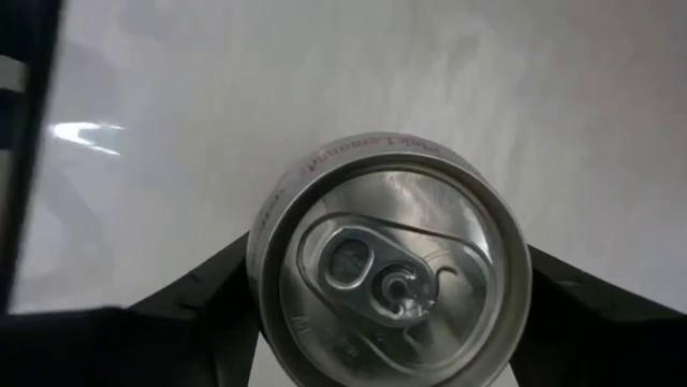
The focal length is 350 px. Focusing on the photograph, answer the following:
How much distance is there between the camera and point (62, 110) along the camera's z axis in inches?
7.95

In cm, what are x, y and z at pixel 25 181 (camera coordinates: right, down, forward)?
(-18.8, -0.7, 20.4)

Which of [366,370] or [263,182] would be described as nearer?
[366,370]

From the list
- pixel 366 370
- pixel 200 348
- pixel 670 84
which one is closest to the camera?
pixel 200 348

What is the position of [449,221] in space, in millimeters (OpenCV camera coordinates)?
(25, 7, 81)

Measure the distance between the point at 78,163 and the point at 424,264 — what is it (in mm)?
215

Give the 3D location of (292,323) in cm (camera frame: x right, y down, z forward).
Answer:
(-1.2, 3.0, 8.2)

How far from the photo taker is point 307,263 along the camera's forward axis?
0.08m

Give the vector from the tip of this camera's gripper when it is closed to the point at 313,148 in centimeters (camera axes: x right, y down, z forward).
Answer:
(-2.7, -4.4, 8.7)

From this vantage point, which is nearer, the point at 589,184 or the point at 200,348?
the point at 200,348

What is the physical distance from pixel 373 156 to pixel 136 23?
193 millimetres

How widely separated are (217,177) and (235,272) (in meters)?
0.13

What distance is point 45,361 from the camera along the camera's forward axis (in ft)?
0.12

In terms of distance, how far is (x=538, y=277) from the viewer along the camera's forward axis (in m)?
0.08

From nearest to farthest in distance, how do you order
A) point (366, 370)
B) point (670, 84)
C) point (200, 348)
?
point (200, 348) → point (366, 370) → point (670, 84)

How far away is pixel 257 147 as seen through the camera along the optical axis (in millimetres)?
198

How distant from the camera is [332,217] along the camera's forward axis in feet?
0.27

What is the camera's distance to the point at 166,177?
20.0cm

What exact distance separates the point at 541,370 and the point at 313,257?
57 millimetres

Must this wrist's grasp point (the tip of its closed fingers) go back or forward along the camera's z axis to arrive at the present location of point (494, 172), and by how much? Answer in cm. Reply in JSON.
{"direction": "forward", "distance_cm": 8.3}

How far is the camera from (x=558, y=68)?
0.19 m

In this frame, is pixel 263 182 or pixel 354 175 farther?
pixel 263 182

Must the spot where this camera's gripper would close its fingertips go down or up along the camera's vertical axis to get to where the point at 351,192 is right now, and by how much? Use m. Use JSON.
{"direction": "up", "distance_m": 0.019}

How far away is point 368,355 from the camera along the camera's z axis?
0.08 meters

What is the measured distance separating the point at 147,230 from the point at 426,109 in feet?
0.57

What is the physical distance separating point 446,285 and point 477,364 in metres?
0.02

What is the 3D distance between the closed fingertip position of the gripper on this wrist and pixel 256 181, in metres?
0.11
